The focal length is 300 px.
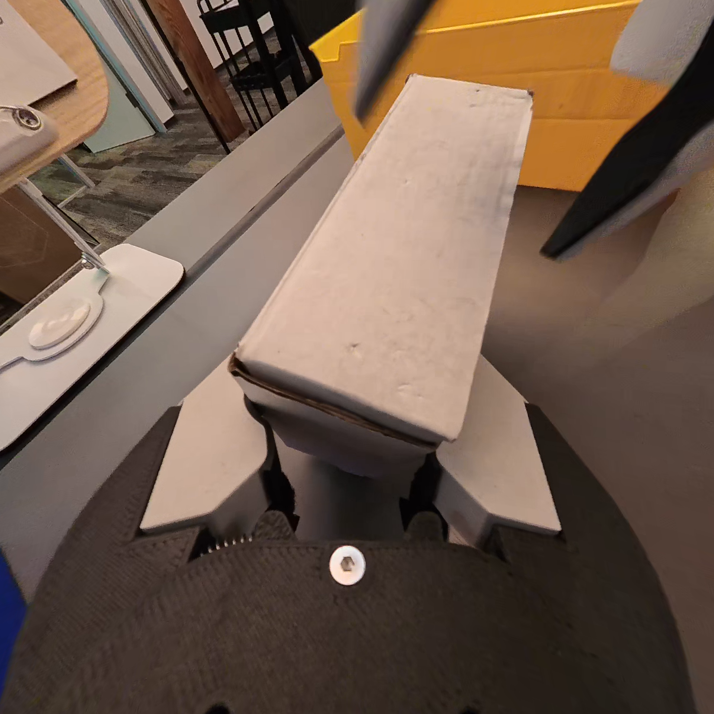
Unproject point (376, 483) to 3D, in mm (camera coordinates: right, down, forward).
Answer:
(10, 66, 156)

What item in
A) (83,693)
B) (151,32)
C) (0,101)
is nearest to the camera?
(83,693)

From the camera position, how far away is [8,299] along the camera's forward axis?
1.90 meters

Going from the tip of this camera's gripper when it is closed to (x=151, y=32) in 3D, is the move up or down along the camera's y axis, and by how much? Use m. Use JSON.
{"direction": "up", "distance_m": 3.410}

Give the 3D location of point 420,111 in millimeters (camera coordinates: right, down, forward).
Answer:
(23, -89, 109)

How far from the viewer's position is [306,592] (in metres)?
0.05

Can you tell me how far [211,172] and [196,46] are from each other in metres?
2.67

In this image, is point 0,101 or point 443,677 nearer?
point 443,677

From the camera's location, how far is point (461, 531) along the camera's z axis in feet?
0.23

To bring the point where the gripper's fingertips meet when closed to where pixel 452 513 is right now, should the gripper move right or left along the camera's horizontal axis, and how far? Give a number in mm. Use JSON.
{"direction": "right", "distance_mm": 23}

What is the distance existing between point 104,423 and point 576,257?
356 millimetres

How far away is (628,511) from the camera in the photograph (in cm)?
12.6

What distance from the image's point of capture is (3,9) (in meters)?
0.17

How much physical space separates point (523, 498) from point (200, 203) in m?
0.46

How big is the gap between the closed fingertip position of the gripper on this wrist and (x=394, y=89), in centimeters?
22.2

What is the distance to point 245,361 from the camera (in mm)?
65

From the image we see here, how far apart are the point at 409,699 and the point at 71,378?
335mm

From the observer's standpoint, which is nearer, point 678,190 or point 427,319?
point 427,319

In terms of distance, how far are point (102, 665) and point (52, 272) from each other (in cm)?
279.2

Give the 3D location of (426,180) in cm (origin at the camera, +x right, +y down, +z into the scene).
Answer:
(2.1, -5.4, 9.1)

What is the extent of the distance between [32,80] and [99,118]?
0.107ft

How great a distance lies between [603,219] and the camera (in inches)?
2.65

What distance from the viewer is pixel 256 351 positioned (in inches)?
2.56

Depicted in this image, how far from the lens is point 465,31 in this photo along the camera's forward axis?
0.608 feet

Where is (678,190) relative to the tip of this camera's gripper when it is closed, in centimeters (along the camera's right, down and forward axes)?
(22.3, -10.1, 5.5)

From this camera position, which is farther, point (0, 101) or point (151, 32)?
point (151, 32)

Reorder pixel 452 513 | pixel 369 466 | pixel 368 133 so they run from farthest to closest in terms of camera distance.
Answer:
1. pixel 368 133
2. pixel 369 466
3. pixel 452 513
